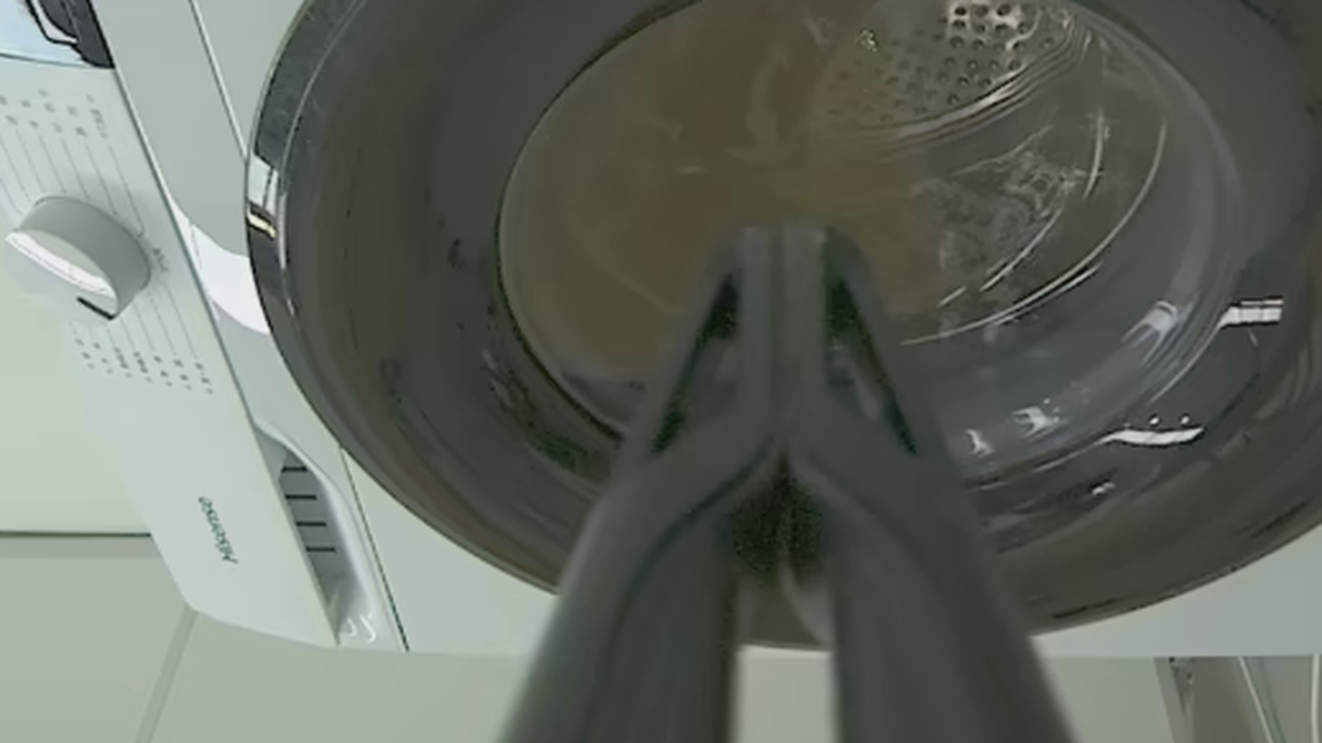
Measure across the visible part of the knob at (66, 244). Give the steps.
True span ≈ 5.3 cm
Endpoints: (29, 214), (133, 297)
Span in the image = √((133 − 29)² + (297 − 214)²) = 133 px
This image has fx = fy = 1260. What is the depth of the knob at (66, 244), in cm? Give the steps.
Distance from the camera = focal length × true span ÷ span in the image = 1260 × 5.3 ÷ 133 = 50.2 cm
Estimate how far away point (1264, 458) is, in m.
0.561
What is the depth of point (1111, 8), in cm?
42.9
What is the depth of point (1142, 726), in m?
1.423
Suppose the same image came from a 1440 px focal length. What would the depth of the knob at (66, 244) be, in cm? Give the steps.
Distance from the camera = focal length × true span ÷ span in the image = 1440 × 5.3 ÷ 133 = 57.4 cm
